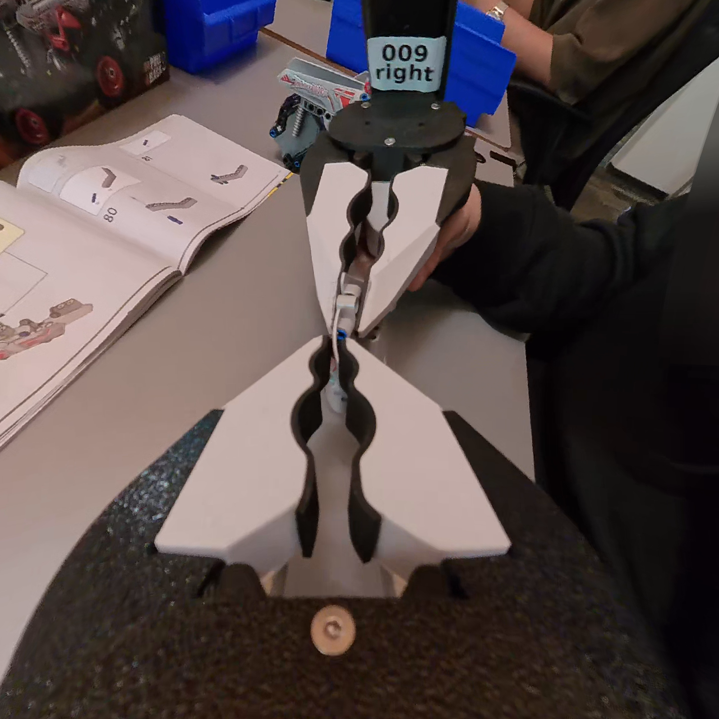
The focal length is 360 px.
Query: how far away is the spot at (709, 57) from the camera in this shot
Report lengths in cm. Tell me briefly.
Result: The z-distance from the camera to the spot at (709, 57) is 95.1 centimeters.
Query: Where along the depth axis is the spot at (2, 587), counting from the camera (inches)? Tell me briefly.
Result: In this image, the depth of the spot at (2, 587) is roughly 5.2 inches.
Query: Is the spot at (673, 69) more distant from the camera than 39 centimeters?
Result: Yes
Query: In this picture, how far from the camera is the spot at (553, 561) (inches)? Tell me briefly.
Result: The range from the camera to the spot at (553, 561) is 2.5 inches.
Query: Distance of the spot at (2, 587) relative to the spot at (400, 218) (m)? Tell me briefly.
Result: The distance of the spot at (400, 218) from the spot at (2, 587) is about 0.230 meters.
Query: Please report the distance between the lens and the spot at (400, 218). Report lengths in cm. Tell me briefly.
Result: From the lens, the spot at (400, 218) is about 17.6 centimeters away.
